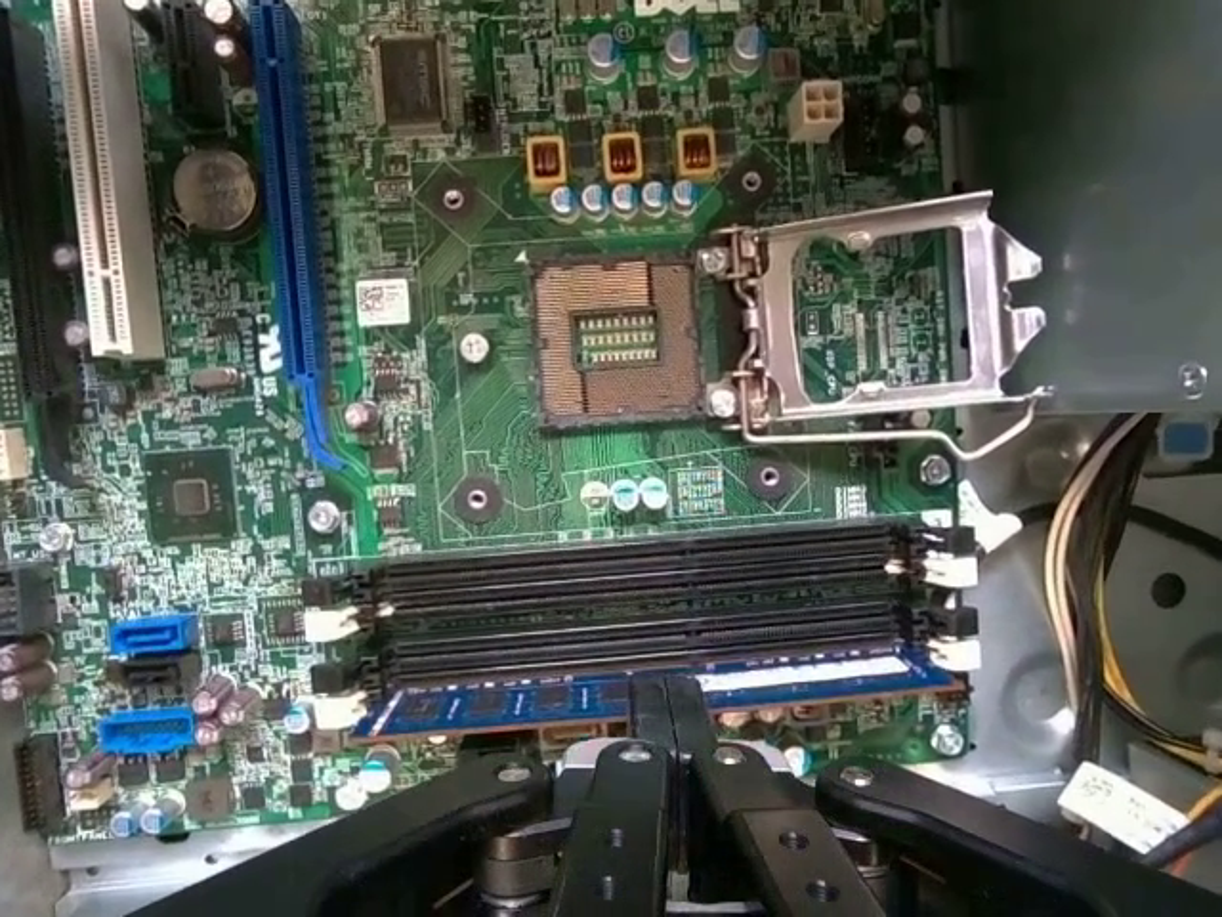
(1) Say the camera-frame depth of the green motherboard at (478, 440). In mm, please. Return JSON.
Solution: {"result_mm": 190}
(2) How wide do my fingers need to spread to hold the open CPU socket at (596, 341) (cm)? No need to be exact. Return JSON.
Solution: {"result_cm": 4}
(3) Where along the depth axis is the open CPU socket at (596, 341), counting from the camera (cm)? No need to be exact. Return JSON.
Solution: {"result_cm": 19}
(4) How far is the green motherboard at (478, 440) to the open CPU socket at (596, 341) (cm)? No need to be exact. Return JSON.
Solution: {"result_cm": 4}
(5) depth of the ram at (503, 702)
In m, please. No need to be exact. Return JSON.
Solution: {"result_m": 0.18}
